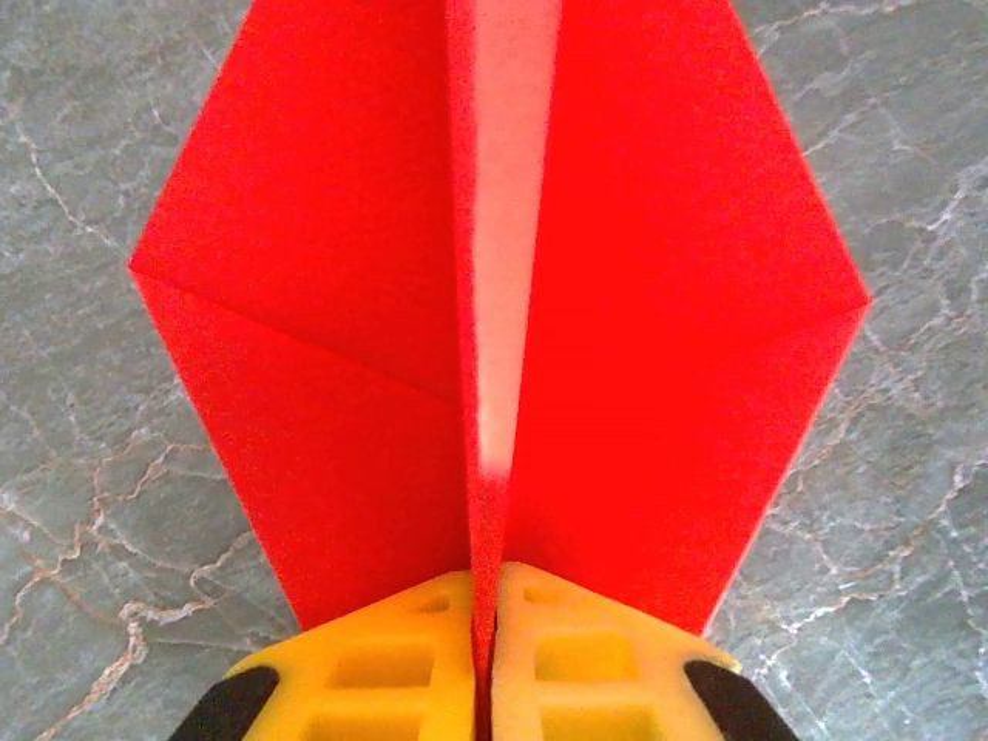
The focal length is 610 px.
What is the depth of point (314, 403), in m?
0.09
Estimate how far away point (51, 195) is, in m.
0.09
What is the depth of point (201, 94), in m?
0.09
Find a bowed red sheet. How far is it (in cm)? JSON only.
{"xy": [378, 169], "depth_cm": 8.9}
